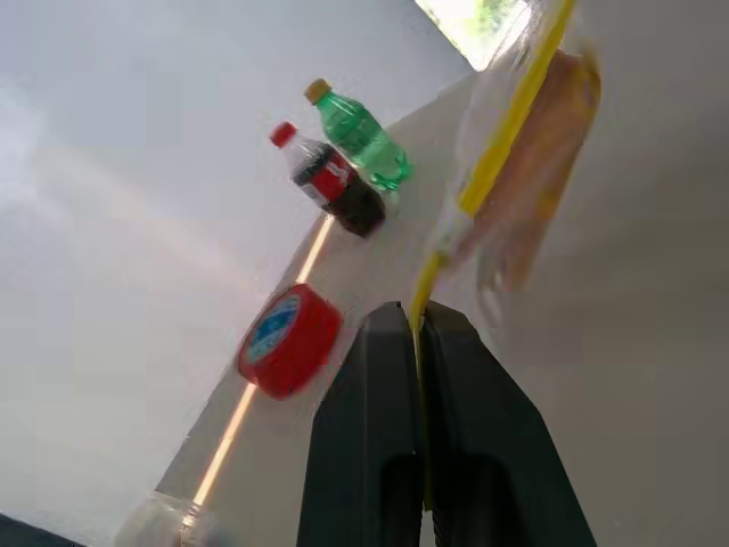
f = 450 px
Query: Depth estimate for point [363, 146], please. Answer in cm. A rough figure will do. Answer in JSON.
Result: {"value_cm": 54}
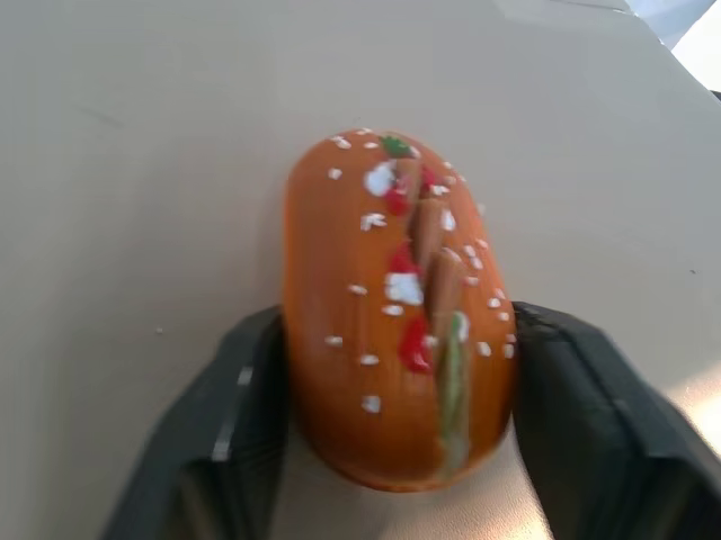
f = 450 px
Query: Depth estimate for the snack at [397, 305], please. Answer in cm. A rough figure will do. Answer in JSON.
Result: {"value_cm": 7}
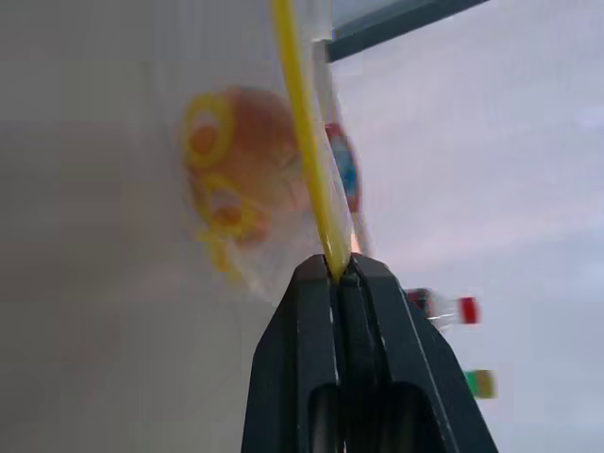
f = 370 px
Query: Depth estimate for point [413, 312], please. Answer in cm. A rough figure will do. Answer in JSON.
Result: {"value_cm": 7}
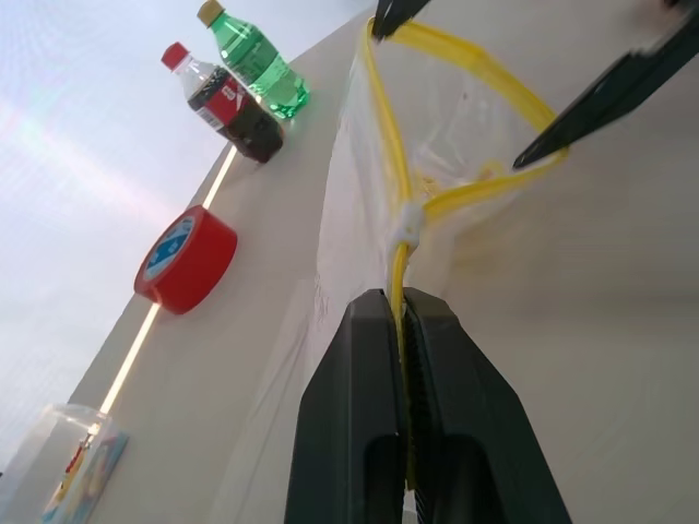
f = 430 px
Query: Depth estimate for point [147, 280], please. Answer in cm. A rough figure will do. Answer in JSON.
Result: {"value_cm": 43}
